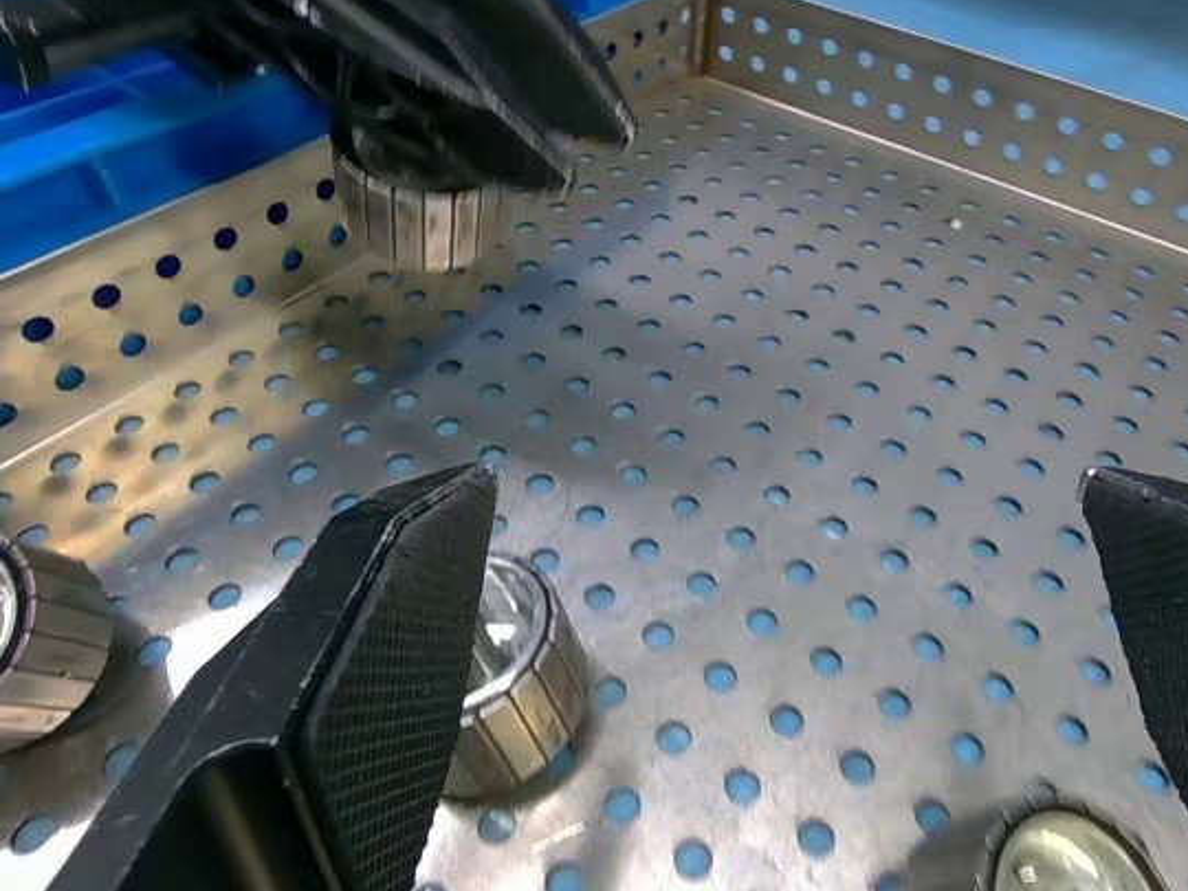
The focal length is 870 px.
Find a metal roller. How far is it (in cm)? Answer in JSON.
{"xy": [56, 625], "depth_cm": 14.7}
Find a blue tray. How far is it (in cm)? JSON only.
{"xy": [128, 135], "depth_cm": 19.0}
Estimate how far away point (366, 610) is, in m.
0.067
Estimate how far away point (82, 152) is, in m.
0.185
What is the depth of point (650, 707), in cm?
16.3
